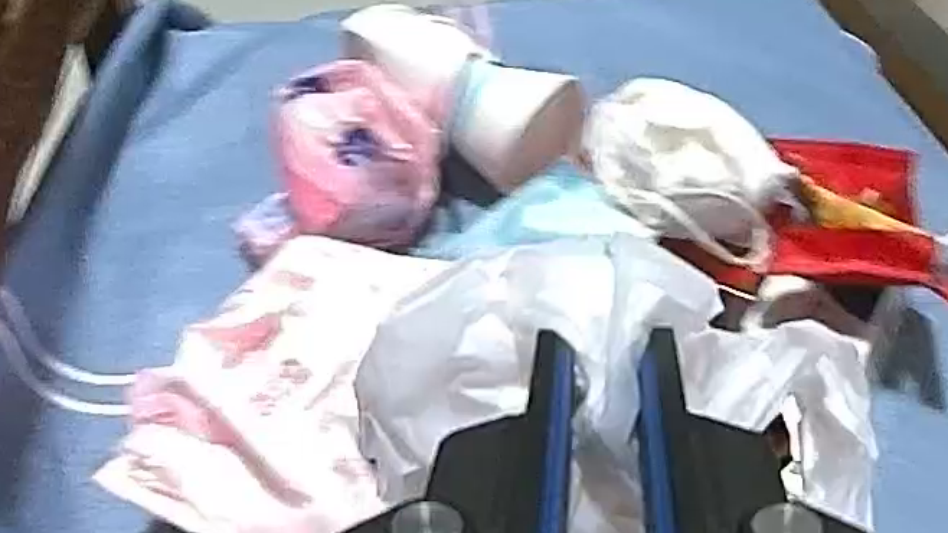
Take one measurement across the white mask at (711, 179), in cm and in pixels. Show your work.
True size ~ 7.8 cm
Opposite edges: (588, 116), (780, 215)
Size in the image = sqrt((780 - 588)**2 + (215 - 116)**2) = 216 px
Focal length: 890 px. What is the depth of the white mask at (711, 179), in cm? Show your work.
Depth = focal length * true size / size in the image = 890 * 7.8 / 216 = 32.1 cm
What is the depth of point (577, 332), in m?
0.117
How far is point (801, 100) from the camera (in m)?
0.439
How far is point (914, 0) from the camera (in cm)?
123.3
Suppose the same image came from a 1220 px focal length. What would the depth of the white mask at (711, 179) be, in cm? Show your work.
Depth = focal length * true size / size in the image = 1220 * 7.8 / 216 = 44.1 cm
